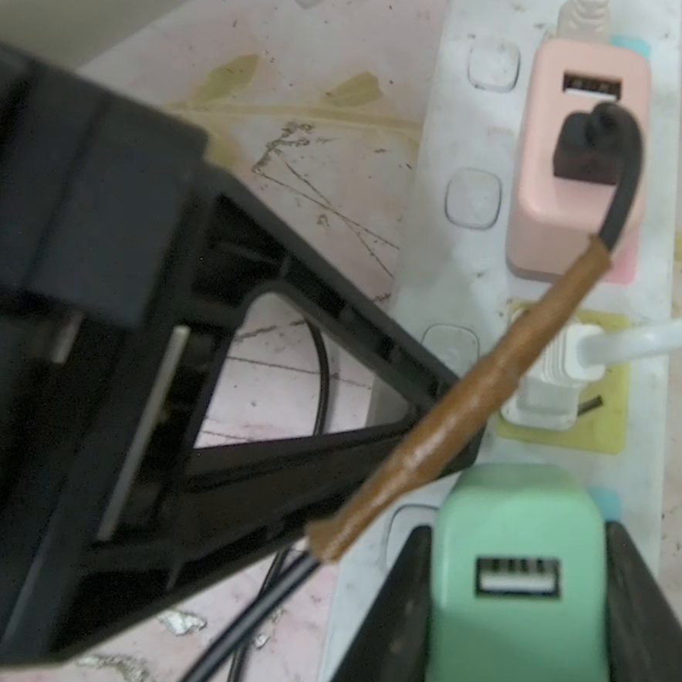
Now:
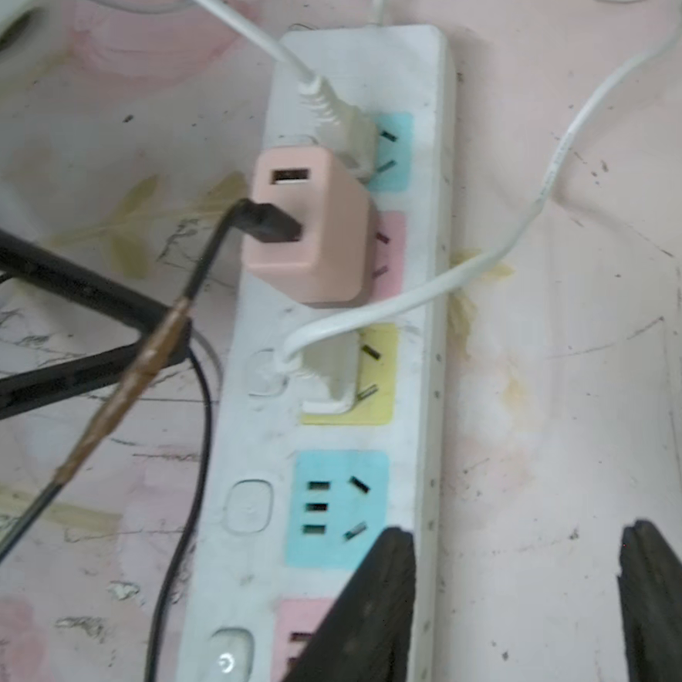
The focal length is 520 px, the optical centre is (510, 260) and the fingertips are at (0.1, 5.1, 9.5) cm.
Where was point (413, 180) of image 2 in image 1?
[651, 131]
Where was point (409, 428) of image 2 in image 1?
[647, 463]
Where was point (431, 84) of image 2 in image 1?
[674, 11]
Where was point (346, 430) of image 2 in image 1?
[560, 453]
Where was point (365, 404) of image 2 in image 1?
[585, 422]
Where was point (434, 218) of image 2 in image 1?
[675, 186]
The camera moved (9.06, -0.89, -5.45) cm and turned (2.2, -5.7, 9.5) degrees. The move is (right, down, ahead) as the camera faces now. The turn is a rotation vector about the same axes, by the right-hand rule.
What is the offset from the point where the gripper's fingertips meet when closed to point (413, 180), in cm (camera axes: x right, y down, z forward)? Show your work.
In image 1: (651, 131)
Lens distortion: small
Corrected for the turn = (651, 131) rotated by (-2.2, 5.7, -9.5) degrees = (684, 122)
Disparity in x = 684 - 413 = 271 px
Pixels from centre = 684 - 510 = 174 px
Depth = (focal length * move right - pixels from centre * move ahead) / disparity = (520 * 9.06 - 174 * (-5.45)) / 271 = (4711.2 - (-948.3)) / 271 = 5659.5 / 271 = 20.9 cm
Right of the camera: about -3.9 cm
Down from the camera: about -3.0 cm
Offset = (right, down, depth) - fingertips = (-3.9, -3.0, 20.9) - (0.1, 5.1, 9.5) = (-4.0, -8.1, 11.4) cm
Would closing now pinch that exact spot? no
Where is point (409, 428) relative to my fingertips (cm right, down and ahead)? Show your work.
In image 1: (647, 463)
Lens distortion: small
Corrected for the turn = (647, 463) rotated by (-2.2, 5.7, -9.5) degrees = (742, 463)
Disparity in x = 742 - 409 = 333 px
Pixels from centre = 742 - 510 = 232 px
Depth = (focal length * move right - pixels from centre * move ahead) / disparity = (520 * 9.06 - 232 * (-5.45)) / 333 = (4711.2 - (-1264.4)) / 333 = 5975.6 / 333 = 17.9 cm
Right of the camera: about -3.5 cm
Down from the camera: about 5.4 cm
Offset = (right, down, depth) - fingertips = (-3.5, 5.4, 17.9) - (0.1, 5.1, 9.5) = (-3.6, 0.3, 8.4) cm
Would closing now pinch that exact spot? no
